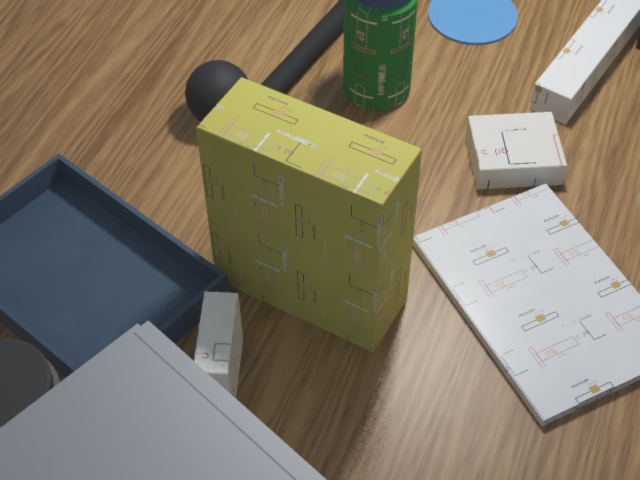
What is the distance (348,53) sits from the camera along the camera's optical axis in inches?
42.61

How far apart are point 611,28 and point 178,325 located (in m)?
0.563

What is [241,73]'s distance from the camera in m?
1.080

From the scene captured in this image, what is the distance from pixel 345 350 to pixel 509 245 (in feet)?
0.611

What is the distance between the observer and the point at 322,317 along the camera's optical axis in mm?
941

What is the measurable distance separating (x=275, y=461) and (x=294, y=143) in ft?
0.923

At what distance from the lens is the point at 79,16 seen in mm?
1221

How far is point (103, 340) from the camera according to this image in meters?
0.945

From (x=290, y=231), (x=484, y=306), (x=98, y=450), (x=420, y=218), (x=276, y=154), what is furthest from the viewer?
(x=420, y=218)

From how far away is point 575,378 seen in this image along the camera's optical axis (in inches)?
35.87

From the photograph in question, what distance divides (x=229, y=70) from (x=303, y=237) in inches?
10.66

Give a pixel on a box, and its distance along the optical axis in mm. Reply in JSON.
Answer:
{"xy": [310, 210], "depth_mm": 838}

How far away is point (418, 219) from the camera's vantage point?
1.033 meters

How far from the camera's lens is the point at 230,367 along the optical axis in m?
0.861

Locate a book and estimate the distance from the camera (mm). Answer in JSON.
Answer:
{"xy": [540, 300], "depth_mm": 961}

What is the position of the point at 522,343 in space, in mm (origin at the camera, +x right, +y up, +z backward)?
(173, -89, -933)

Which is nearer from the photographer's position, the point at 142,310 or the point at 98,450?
the point at 98,450

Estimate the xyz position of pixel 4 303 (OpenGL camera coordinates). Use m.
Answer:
(-0.280, -0.056, -0.970)

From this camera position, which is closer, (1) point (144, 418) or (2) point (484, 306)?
(1) point (144, 418)
